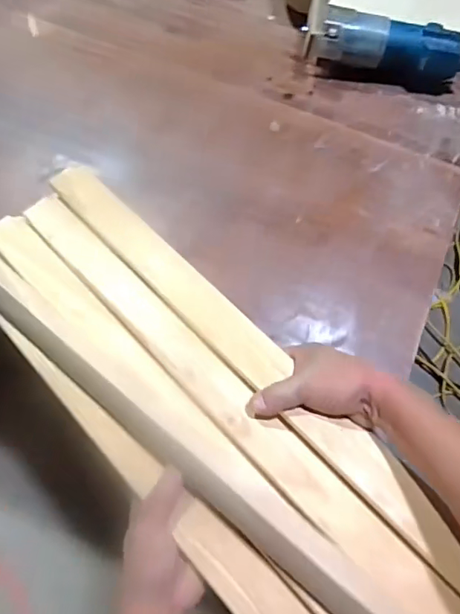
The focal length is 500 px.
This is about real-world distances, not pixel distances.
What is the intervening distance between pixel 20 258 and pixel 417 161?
1.765ft

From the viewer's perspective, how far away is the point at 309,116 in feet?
2.292

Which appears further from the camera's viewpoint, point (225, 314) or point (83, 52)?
point (83, 52)

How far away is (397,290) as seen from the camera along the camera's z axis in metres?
0.627

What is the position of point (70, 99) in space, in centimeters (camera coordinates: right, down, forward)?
(-23.3, -30.4, 71.0)

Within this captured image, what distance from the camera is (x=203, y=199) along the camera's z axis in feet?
2.194

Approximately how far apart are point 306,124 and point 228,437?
449mm

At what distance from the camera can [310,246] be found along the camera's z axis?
638 mm

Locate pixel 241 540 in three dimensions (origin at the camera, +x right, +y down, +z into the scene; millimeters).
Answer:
(10, 213, 470)

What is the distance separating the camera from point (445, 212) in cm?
65.7

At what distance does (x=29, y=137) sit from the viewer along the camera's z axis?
0.700 meters

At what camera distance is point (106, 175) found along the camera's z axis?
68.2 centimetres

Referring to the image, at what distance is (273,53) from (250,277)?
366 millimetres

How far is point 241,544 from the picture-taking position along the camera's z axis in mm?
469

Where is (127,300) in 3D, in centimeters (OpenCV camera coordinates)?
(-11.7, -0.9, 56.9)

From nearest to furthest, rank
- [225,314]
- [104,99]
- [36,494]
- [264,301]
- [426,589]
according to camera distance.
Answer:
[426,589] < [225,314] < [264,301] < [104,99] < [36,494]

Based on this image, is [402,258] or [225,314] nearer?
[225,314]

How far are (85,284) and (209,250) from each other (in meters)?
0.167

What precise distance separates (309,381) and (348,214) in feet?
0.903

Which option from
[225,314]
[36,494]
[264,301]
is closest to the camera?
[225,314]

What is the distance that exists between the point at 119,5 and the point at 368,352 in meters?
0.670

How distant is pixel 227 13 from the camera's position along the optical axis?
77.4 cm

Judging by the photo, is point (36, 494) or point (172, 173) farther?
point (36, 494)
